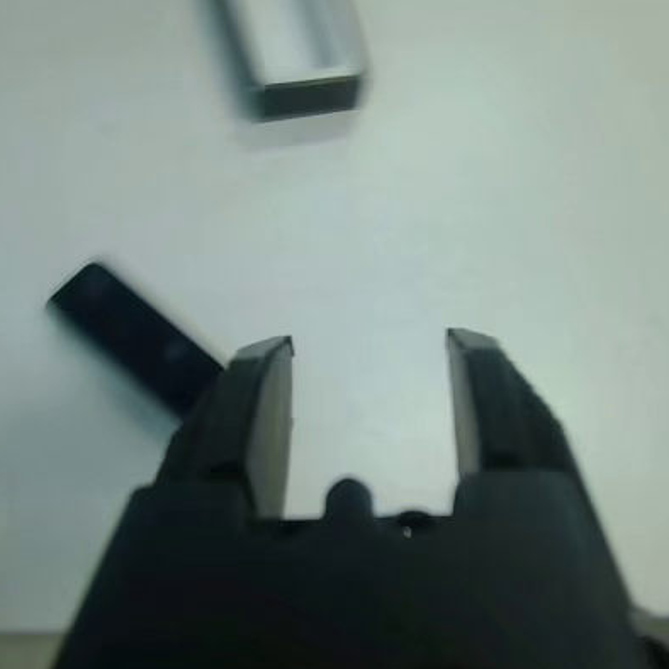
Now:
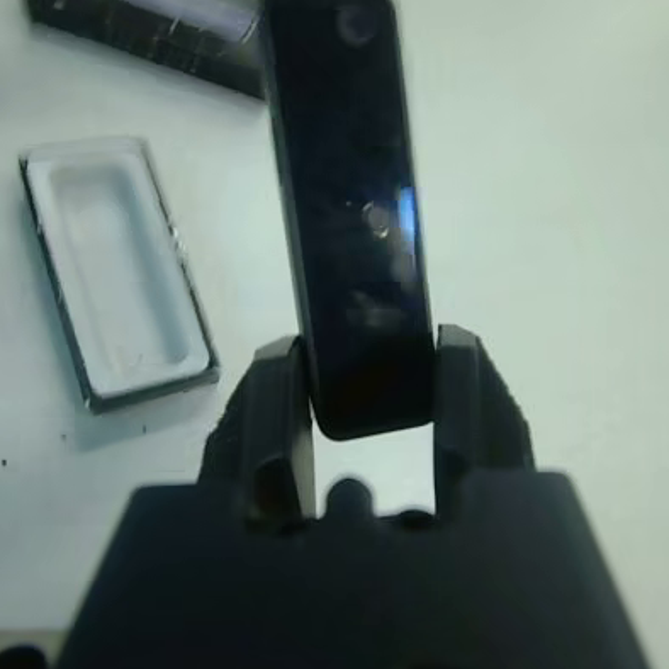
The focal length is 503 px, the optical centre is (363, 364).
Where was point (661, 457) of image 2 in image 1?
out of view
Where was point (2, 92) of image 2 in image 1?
out of view
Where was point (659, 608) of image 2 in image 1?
out of view
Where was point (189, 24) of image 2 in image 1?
out of view
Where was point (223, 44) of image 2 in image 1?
out of view
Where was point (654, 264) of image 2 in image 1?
out of view
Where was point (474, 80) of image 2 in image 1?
out of view
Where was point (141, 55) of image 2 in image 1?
out of view
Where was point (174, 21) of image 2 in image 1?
out of view
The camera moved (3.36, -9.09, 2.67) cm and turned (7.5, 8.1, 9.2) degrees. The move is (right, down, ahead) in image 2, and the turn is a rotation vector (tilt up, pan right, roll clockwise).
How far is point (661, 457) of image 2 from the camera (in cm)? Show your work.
Match in image 1: out of view, so can't triangulate
Estimated depth: about 29.8 cm
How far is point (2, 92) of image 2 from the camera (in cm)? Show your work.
Match in image 1: out of view, so can't triangulate
Estimated depth: about 21.8 cm
